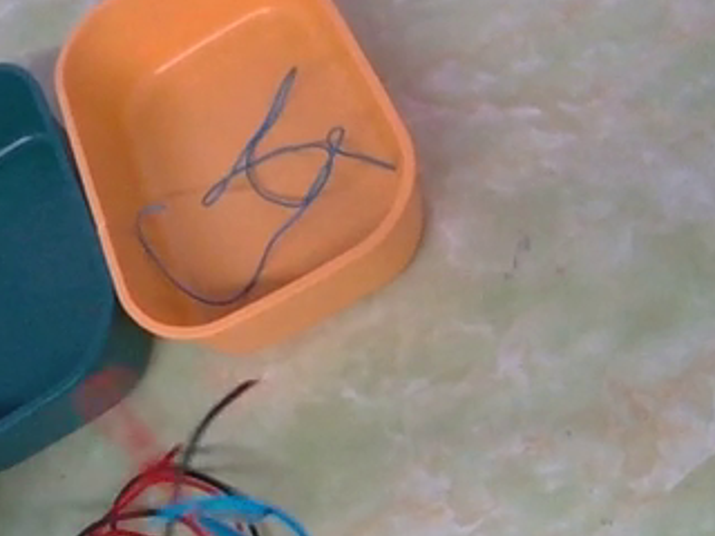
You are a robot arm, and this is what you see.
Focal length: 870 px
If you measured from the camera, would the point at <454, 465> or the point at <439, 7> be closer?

point at <454, 465>

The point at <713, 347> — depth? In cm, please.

40.1

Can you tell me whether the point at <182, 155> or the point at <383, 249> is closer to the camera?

point at <383, 249>

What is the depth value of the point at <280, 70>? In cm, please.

53.6

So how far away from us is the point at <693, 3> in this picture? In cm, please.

47.4

